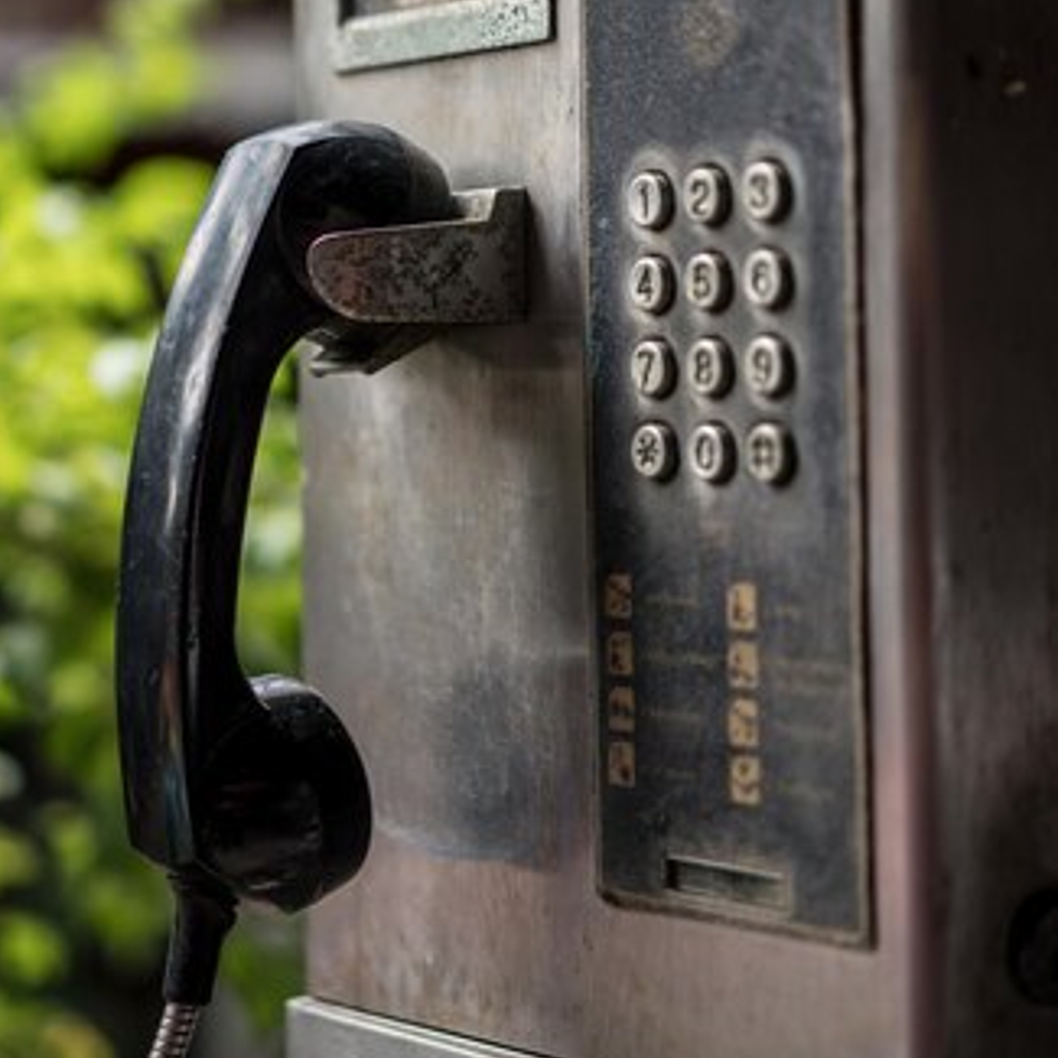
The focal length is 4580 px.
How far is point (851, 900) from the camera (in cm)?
112.4
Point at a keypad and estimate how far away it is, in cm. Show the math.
Location: (714, 320)
Endpoints: (711, 154), (717, 486)
Size in the image = √((717 - 711)² + (486 - 154)²) = 332 px
True size ≈ 8.5 cm
Depth = focal length · true size / size in the image = 4580 · 8.5 / 332 = 117.3 cm
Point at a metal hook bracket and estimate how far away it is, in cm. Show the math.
Location: (421, 281)
Endpoints: (314, 336), (525, 232)
Size in the image = √((525 - 314)² + (336 - 232)²) = 235 px
True size ≈ 6.3 cm
Depth = focal length · true size / size in the image = 4580 · 6.3 / 235 = 122.8 cm
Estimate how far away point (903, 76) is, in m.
1.117
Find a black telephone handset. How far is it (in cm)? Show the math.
Location: (190, 529)
Endpoints: (196, 997), (281, 131)
Size in the image = √((281 - 196)² + (997 - 131)²) = 870 px
True size ≈ 23.6 cm
Depth = focal length · true size / size in the image = 4580 · 23.6 / 870 = 124.2 cm
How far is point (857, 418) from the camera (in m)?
1.125
